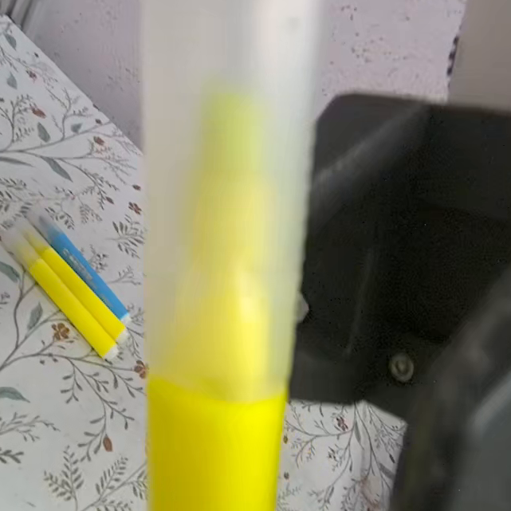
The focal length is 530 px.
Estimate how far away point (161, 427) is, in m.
0.06
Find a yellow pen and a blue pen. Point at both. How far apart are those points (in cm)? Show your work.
Yellow pen: at (47, 279), depth ≈ 42.5 cm
Blue pen: at (41, 222), depth ≈ 47.2 cm
Gap across the image ≈ 5.1 cm
Depth gap = 47.2 - 42.5 = 4.7 cm
Straight-line distance = sqrt(gap across the image^2 + depth gap^2) = sqrt(5.1^2 + 4.7^2) = 6.9 cm
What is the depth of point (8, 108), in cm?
54.9
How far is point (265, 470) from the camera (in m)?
0.06
